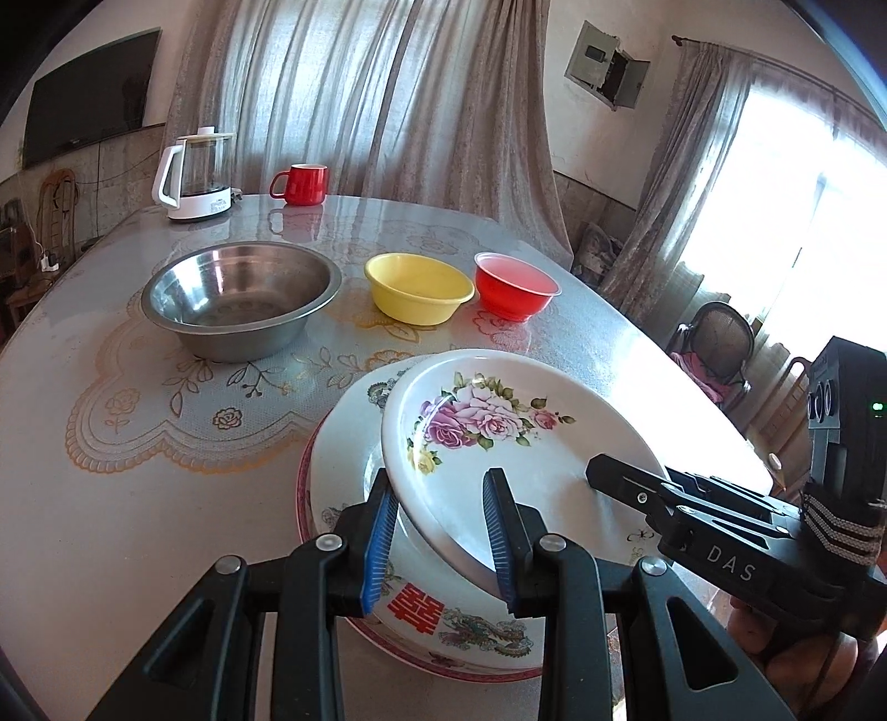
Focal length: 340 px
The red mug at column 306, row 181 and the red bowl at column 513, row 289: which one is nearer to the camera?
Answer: Pretty sure it's the red bowl.
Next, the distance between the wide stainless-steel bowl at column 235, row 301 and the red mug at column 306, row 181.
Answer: About 0.447 m, straight-line.
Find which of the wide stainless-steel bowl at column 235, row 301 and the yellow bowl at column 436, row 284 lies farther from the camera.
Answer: The yellow bowl is the more distant one.
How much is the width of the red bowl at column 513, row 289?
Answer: My estimate is 0.091 m.
